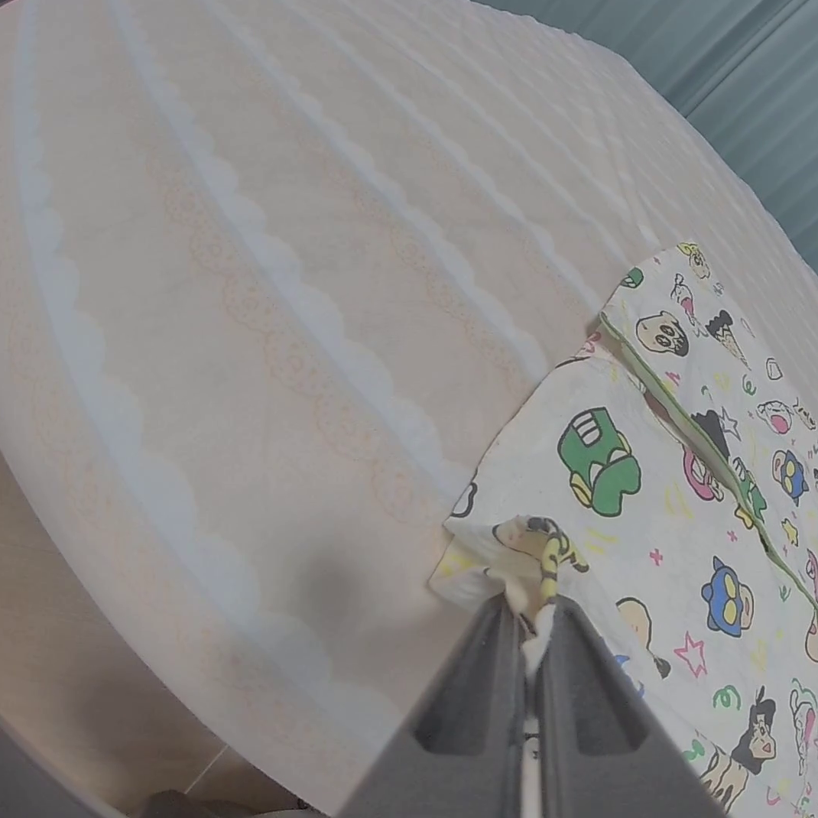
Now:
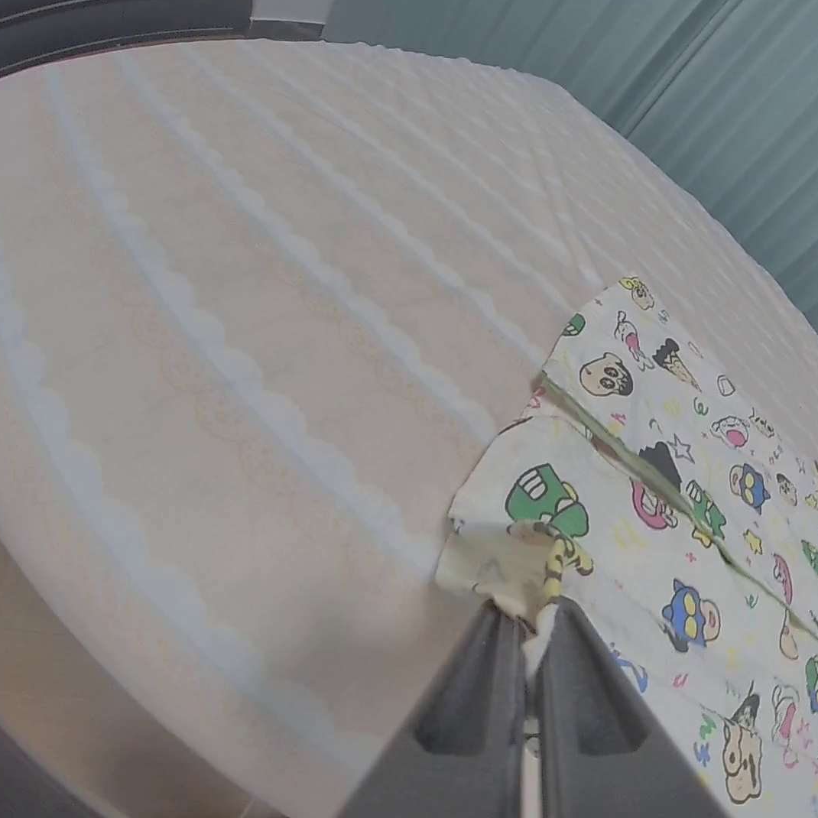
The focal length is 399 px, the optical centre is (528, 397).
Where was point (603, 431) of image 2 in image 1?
[658, 386]
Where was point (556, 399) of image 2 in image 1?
[612, 346]
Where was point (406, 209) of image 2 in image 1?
[468, 137]
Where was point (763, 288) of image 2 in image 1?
[809, 287]
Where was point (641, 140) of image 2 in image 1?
[699, 121]
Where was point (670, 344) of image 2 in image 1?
[724, 316]
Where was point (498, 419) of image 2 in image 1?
[551, 356]
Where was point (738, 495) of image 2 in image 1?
[779, 482]
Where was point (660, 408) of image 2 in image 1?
[711, 378]
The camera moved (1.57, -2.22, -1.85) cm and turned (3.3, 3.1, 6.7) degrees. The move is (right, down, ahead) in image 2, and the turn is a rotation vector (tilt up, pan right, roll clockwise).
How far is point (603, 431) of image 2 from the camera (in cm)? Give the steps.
Same point in image 1: (658, 386)
Lens distortion: small
Without the rotation = (658, 386) rotated by (-3.3, -3.1, -6.7) degrees = (634, 395)
Shift in y = 395 - 431 = -36 px
Pixels from centre = 395 - 397 = -2 px
Depth = (focal length × move down - pixels from centre × move ahead) / shift = (399 × (-2.22) - (-2) × (-1.85)) / (-36) = (-885.78 - 3.7) / (-36) = -889.48 / (-36) = 24.7 cm
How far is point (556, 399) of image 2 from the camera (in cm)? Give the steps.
Same point in image 1: (612, 346)
Lens distortion: small
Without the rotation = (612, 346) rotated by (-3.3, -3.1, -6.7) degrees = (584, 362)
Shift in y = 362 - 399 = -37 px
Pixels from centre = 362 - 397 = -35 px
Depth = (focal length × move down - pixels from centre × move ahead) / shift = (399 × (-2.22) - (-35) × (-1.85)) / (-37) = (-885.78 - 64.75) / (-37) = -950.53 / (-37) = 25.7 cm
